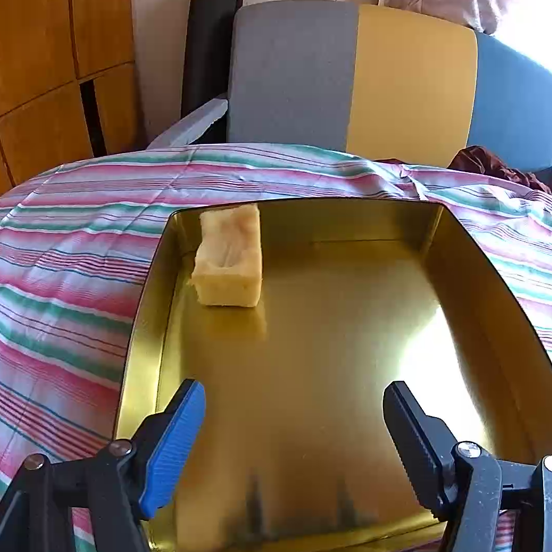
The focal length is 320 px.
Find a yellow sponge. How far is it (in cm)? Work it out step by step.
Pixel: (227, 260)
Endpoints: (195, 255), (261, 255)
Apparent size = 261 - 195 = 66 px
Real size ≈ 5.3 cm
Distance from the camera = focal length * real size / apparent size = 320 * 5.3 / 66 = 25.7 cm
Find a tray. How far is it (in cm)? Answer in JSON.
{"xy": [377, 292], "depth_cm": 28.0}
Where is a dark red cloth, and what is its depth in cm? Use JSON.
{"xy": [475, 159], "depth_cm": 60.1}
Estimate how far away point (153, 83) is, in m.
1.010
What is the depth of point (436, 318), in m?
0.262
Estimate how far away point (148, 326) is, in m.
0.205
